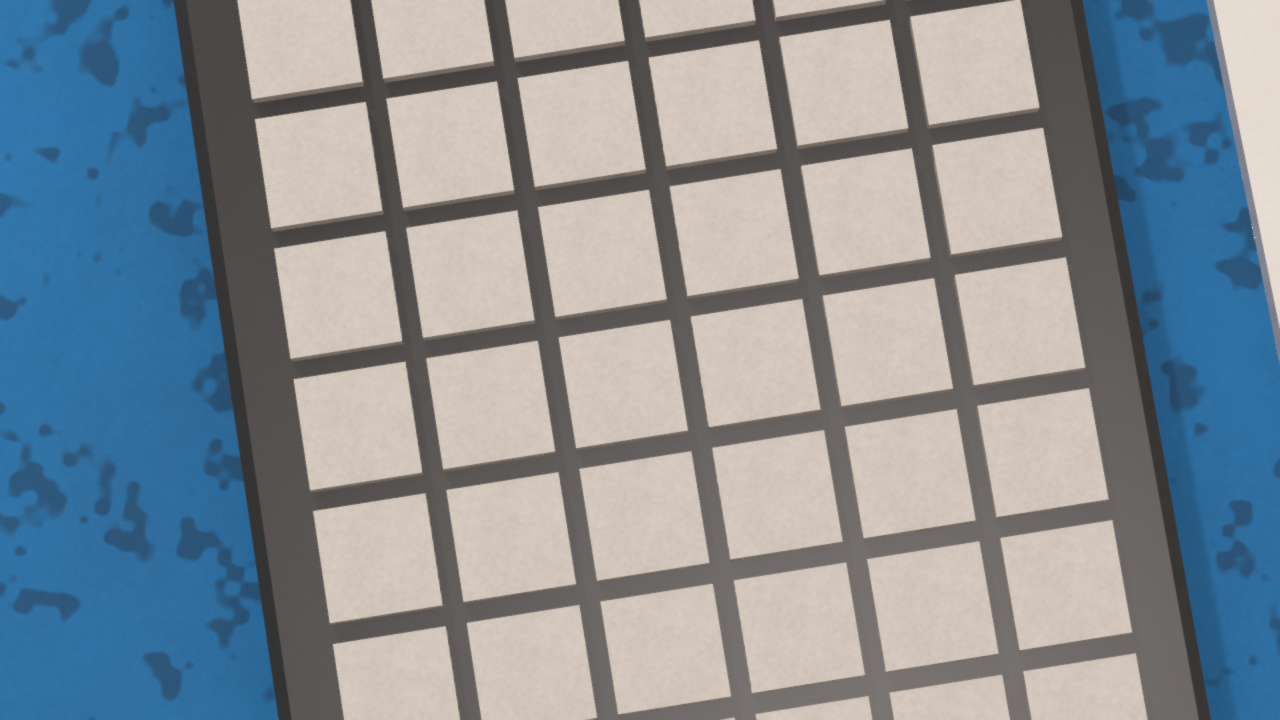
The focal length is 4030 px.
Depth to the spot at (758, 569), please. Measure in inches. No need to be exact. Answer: approximately 22 inches
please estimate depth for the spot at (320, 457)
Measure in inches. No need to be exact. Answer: approximately 22 inches
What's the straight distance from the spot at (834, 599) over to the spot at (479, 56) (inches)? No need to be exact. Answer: approximately 4 inches
